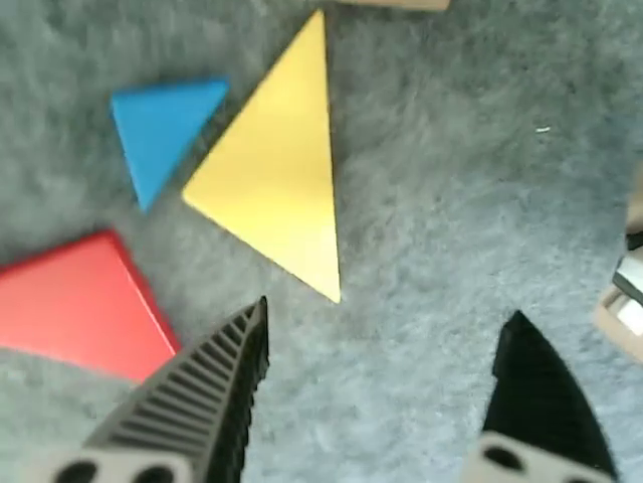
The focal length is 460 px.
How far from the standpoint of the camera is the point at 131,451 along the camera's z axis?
7.3 centimetres

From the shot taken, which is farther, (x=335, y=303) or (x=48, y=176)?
(x=335, y=303)

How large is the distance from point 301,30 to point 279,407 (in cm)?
15.3

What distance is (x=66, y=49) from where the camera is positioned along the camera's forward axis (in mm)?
132

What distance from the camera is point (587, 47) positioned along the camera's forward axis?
0.546 feet

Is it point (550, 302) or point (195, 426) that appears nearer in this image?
point (195, 426)

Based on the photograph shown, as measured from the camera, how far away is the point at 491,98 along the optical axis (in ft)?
0.552

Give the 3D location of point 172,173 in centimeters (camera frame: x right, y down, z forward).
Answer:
(-4.7, -2.1, 15.4)

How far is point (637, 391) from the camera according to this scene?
0.881 ft

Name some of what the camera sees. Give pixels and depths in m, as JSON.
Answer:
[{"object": "blue triangle", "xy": [162, 125], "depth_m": 0.145}, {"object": "yellow triangle", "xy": [276, 192], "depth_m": 0.164}]

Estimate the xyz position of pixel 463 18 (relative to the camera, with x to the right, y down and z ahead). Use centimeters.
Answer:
(5.1, -7.2, 15.3)

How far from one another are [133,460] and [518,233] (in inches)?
6.96

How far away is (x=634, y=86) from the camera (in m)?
0.178

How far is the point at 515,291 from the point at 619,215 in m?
0.057

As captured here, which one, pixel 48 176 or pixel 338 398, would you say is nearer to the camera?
pixel 48 176

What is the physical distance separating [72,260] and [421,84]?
136mm

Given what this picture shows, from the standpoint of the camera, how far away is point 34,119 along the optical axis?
0.139 metres

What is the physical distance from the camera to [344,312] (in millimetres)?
193
